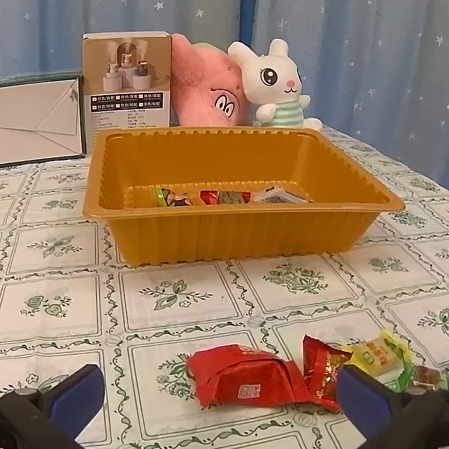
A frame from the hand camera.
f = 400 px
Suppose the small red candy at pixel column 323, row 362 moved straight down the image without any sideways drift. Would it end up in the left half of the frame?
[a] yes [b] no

b

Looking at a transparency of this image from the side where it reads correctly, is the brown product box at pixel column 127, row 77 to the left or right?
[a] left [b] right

a

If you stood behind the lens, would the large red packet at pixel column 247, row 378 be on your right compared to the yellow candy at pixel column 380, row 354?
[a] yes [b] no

b

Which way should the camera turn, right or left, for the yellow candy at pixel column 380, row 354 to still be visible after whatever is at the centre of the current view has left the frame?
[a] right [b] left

a

